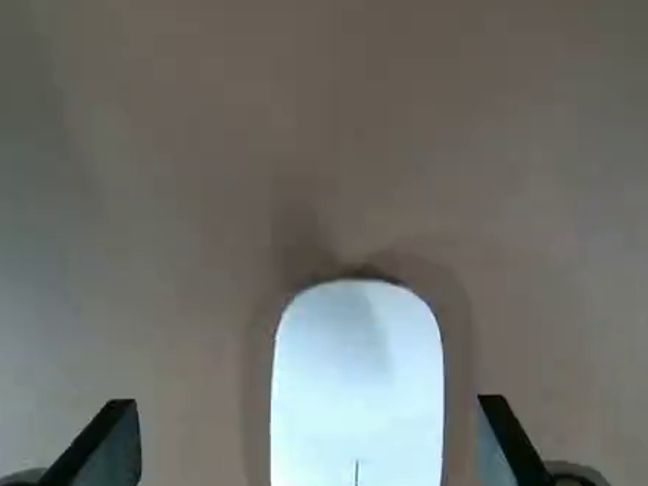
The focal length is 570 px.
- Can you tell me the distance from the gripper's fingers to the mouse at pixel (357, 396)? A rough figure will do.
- 0.04m
